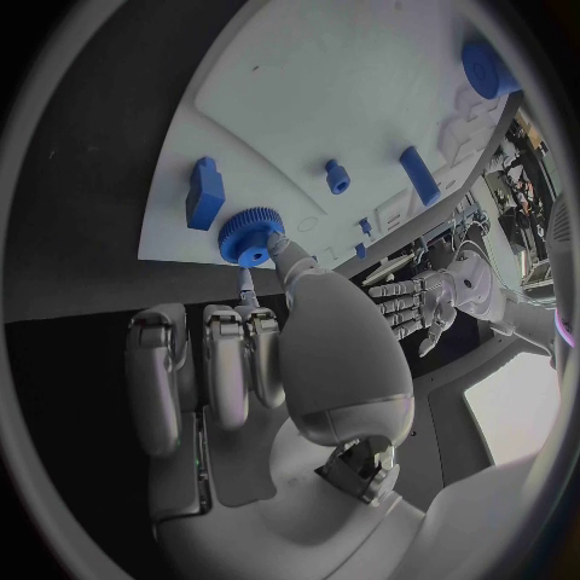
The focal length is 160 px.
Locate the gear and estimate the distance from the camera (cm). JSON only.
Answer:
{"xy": [250, 236], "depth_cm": 11.7}

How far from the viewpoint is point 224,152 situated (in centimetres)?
6.8

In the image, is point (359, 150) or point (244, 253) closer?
point (359, 150)

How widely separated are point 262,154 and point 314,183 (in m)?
0.042

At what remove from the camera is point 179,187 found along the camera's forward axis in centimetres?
7.3

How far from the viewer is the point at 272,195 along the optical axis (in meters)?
0.107

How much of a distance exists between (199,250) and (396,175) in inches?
7.13

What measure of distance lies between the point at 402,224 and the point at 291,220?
265 mm

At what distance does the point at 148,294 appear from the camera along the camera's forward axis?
15.4cm

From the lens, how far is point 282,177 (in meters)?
0.095

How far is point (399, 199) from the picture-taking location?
16.9 cm

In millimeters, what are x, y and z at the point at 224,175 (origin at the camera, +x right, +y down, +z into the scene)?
(-35, -51, 79)

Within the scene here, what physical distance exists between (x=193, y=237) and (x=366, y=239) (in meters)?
0.287

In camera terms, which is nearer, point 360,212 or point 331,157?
point 331,157

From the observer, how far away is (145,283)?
136 millimetres

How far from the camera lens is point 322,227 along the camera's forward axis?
0.180 meters

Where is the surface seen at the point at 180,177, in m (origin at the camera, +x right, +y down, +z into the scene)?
(-0.056, -0.048, 0.068)

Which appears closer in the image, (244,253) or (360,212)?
(244,253)
